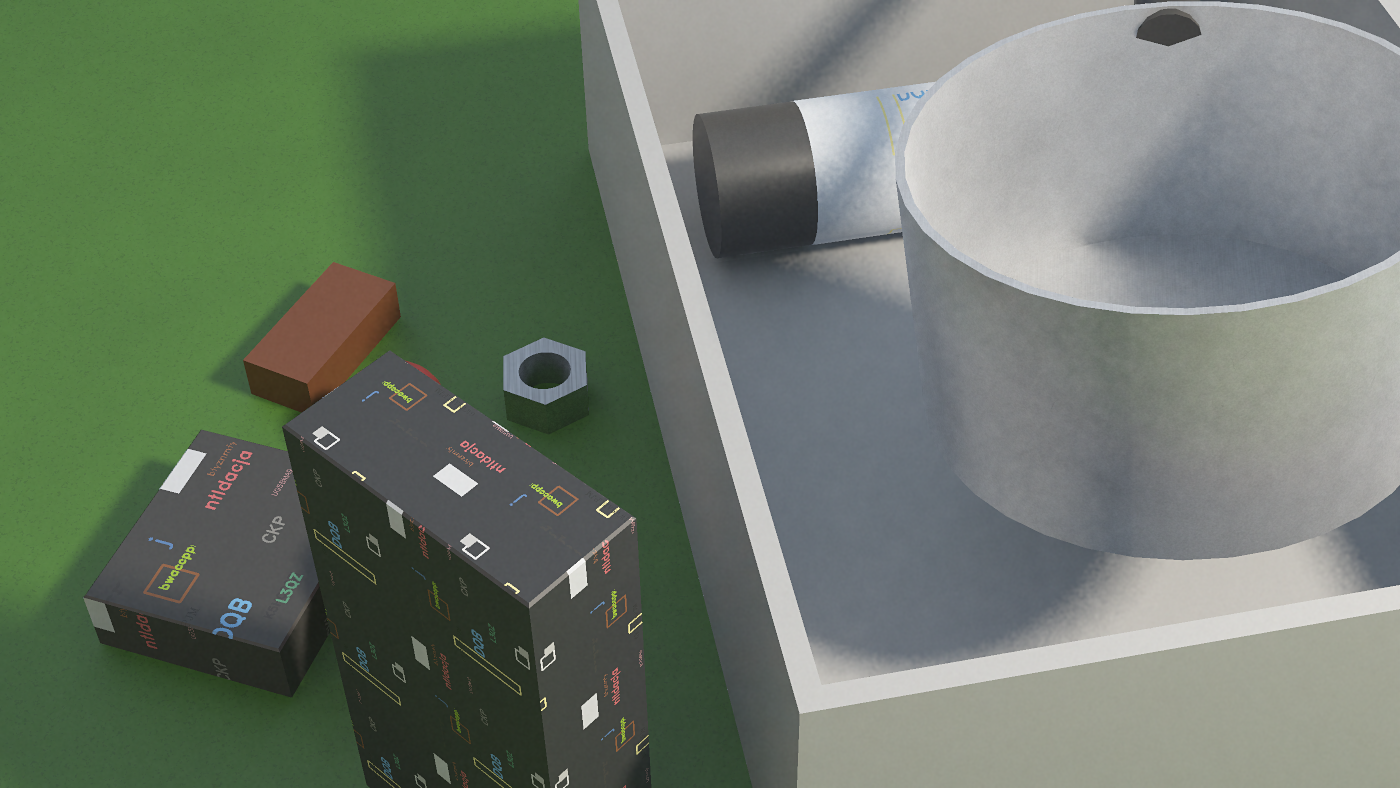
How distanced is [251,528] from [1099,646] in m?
0.312

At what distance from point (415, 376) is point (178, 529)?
7.73 inches

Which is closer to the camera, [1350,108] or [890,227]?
[1350,108]

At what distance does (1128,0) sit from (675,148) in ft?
0.694

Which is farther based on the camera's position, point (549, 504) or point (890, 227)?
point (890, 227)

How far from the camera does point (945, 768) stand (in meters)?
0.575

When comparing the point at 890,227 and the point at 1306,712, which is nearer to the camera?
the point at 1306,712

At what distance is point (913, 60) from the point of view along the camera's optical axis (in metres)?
0.893

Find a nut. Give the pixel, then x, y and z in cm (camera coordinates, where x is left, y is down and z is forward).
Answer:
(540,370), at (6.3, -0.9, 79.4)

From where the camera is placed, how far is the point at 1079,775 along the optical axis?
592 millimetres

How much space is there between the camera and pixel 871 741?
0.558m

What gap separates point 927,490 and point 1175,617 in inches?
4.04

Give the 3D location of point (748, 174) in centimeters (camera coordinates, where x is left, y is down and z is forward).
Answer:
(-1.9, -8.8, 80.3)

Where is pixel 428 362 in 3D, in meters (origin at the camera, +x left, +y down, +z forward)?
(0.109, -0.013, 0.808)

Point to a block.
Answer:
(322, 337)

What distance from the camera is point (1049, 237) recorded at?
71.7 centimetres

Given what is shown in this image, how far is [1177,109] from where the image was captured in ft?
2.264

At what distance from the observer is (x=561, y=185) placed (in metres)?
0.885

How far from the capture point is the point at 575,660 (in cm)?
53.1
